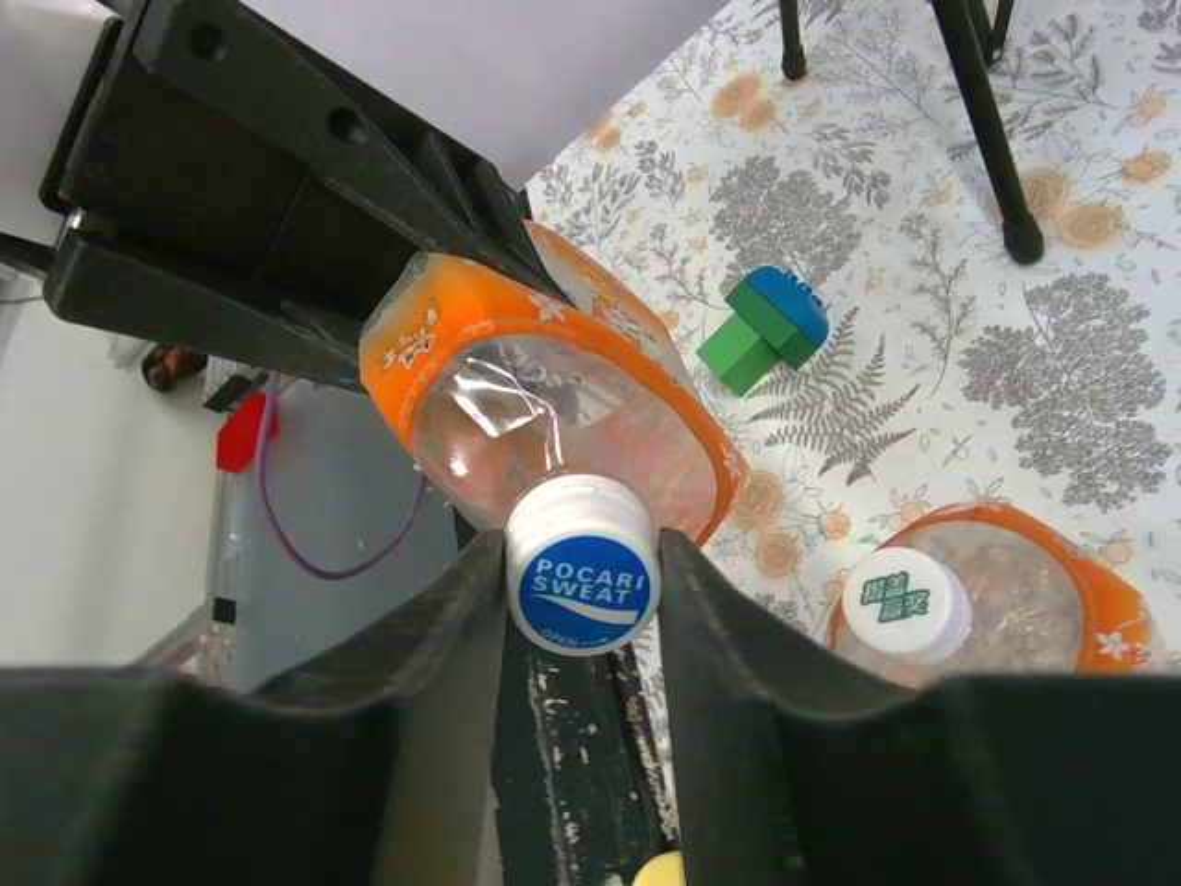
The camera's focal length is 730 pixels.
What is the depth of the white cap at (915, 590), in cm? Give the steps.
Actual span ≈ 2.8 cm
Opposite edges: (884, 653), (932, 557)
Span in pixels = √((932 − 884)² + (653 − 557)²) = 107 px
Depth = focal length × actual span ÷ span in pixels = 730 × 2.8 ÷ 107 = 19.1 cm
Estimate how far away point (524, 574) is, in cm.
13.1
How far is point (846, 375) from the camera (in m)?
0.454
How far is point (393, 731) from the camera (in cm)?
6.3
